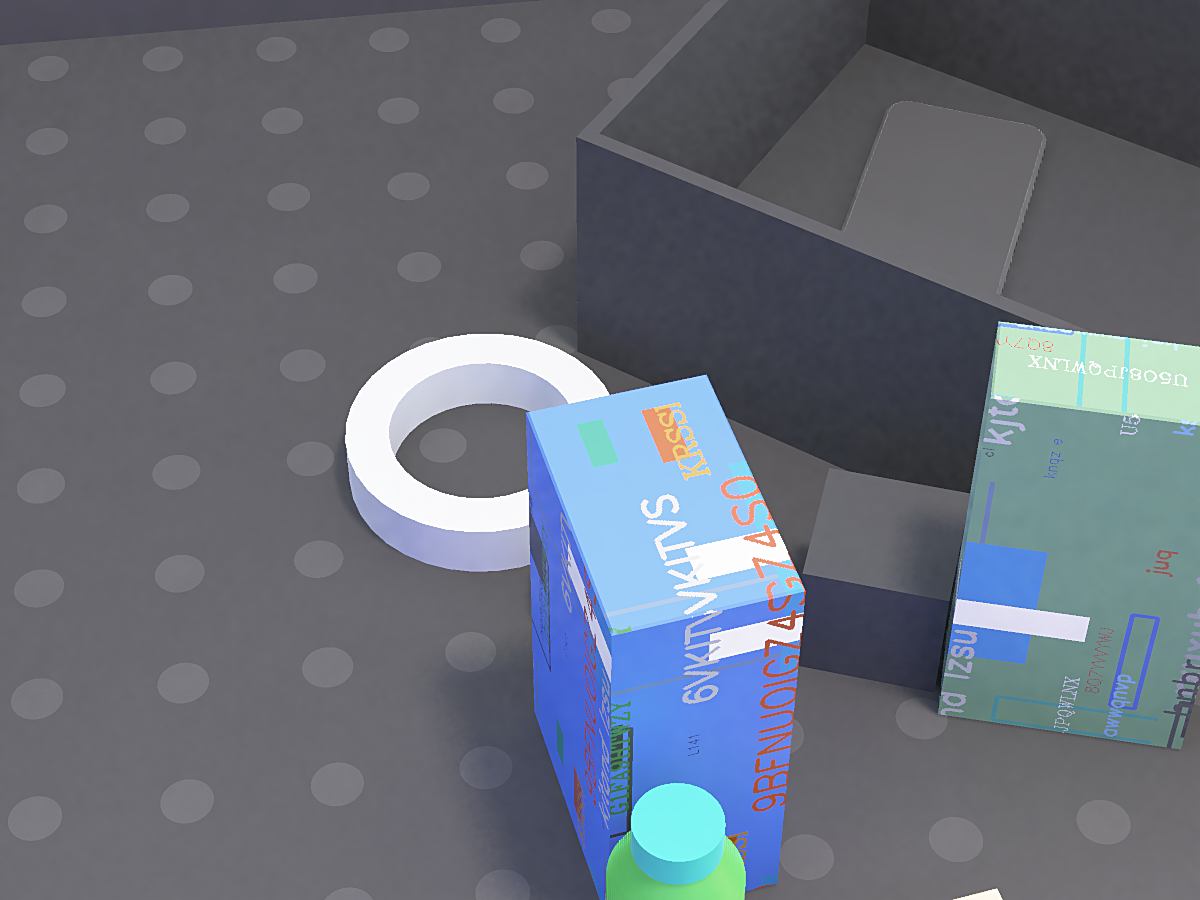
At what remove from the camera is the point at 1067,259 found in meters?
1.113

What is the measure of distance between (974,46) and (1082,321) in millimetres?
170

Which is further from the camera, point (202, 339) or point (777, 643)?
point (202, 339)

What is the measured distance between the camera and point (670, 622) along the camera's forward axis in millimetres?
763

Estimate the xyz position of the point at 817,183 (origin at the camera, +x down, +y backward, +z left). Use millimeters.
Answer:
(-123, -1148, -100)

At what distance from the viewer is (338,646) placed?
965 millimetres

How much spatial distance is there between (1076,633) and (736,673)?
0.164 metres

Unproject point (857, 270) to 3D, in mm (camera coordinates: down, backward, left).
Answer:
(-69, -950, -98)

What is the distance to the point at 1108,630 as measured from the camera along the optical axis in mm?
890

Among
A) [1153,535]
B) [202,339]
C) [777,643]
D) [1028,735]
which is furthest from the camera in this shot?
[202,339]

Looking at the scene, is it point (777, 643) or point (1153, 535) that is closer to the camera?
point (777, 643)

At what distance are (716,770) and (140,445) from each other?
0.330m

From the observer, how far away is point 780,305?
0.987m

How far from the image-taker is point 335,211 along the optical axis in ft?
3.735

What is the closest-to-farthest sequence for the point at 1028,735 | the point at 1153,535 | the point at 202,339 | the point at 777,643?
the point at 777,643 < the point at 1153,535 < the point at 1028,735 < the point at 202,339

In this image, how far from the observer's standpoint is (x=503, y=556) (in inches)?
38.82

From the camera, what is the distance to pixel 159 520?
1.010 metres

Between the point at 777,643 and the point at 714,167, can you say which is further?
the point at 714,167

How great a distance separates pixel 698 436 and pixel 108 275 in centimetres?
39.3

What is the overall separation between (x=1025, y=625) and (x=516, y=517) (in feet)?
0.679

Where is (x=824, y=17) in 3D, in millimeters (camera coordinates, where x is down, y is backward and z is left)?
(-201, -1156, -104)

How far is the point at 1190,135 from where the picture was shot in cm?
114.7

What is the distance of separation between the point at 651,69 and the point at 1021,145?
222 mm
